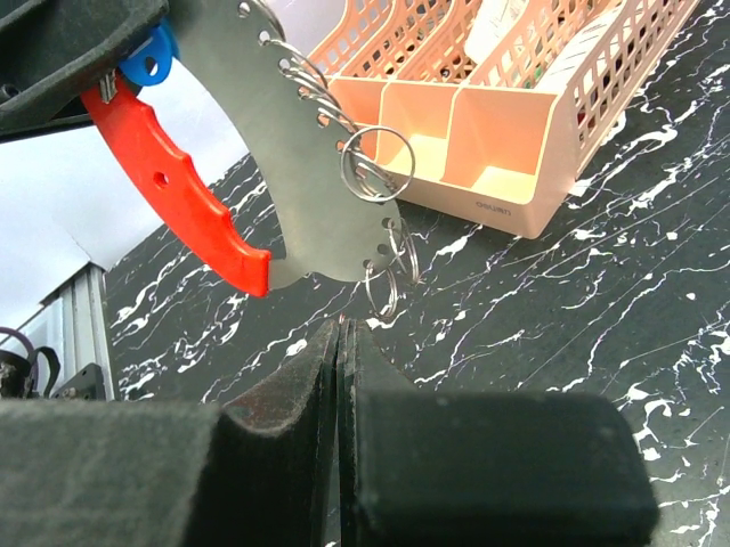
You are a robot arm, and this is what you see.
### Quick check: how far is the point at x=230, y=308 from the point at x=180, y=271? Use centimeters. A rough figure will do. Just the number.
12

### the depth at the point at x=280, y=375? Use centimeters. A rough figure will do. Just the number.
9

### i need the depth for the point at x=84, y=113
Use centimeters. A rough figure will do. Just the number.
18

